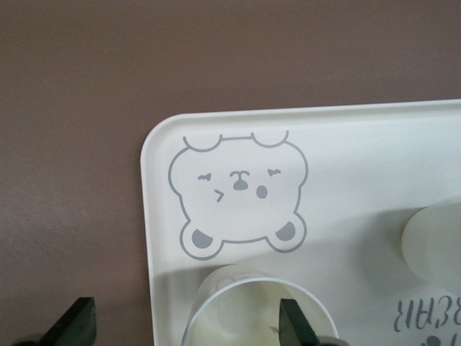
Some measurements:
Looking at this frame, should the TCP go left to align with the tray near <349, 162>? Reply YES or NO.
NO
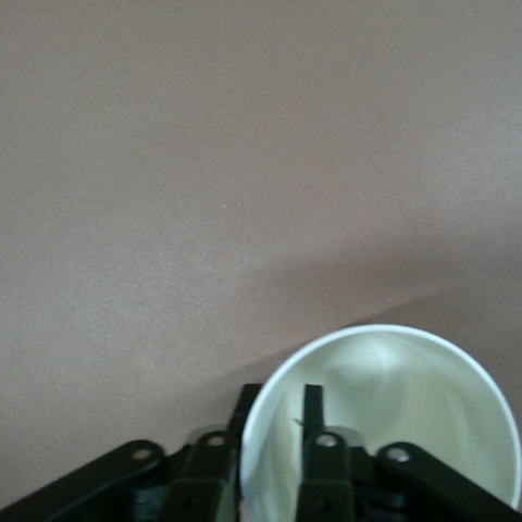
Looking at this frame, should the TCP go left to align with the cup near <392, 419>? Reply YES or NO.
NO
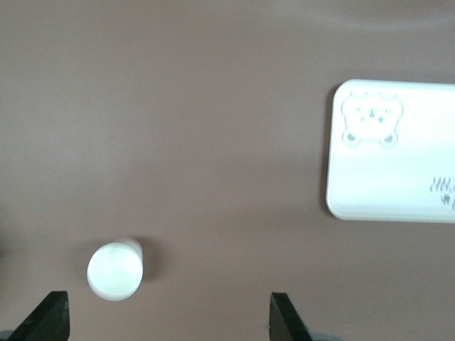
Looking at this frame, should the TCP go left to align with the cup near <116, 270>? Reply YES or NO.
YES
